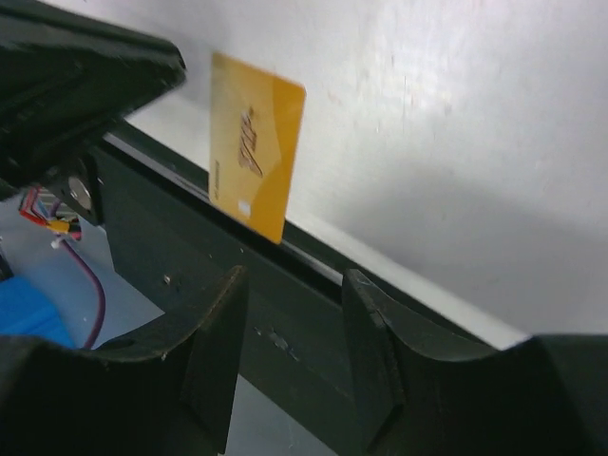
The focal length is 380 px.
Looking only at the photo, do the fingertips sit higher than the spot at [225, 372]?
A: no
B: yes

B

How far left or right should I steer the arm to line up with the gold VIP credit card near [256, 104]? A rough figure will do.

17 millimetres left.

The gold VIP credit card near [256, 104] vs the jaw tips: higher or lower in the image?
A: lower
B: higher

B

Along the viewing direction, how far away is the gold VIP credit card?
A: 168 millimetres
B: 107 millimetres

A

